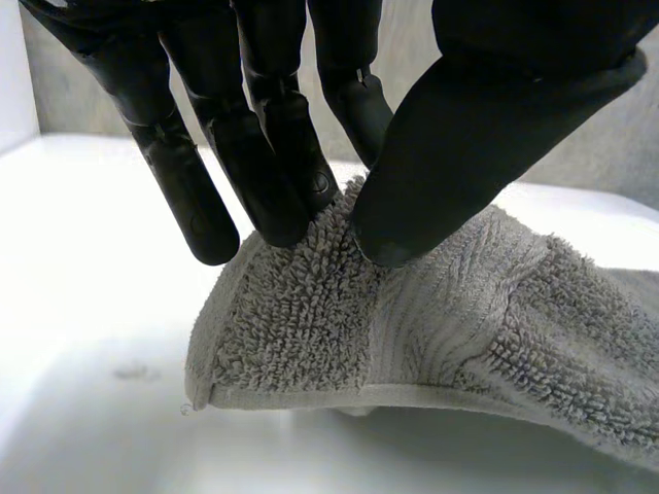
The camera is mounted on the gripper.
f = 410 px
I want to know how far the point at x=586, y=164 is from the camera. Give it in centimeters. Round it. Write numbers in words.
Ninety-one centimetres

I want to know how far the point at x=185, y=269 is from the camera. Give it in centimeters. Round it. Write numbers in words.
Thirty-six centimetres

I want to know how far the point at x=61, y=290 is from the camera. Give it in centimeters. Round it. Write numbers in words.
Thirty-one centimetres

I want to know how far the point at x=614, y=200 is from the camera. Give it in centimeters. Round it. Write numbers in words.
Eighty-nine centimetres

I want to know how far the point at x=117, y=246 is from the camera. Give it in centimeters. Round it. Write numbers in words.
Thirty-eight centimetres

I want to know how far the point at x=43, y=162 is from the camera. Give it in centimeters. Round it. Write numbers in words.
Fifty-five centimetres

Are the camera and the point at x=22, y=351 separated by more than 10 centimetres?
Yes

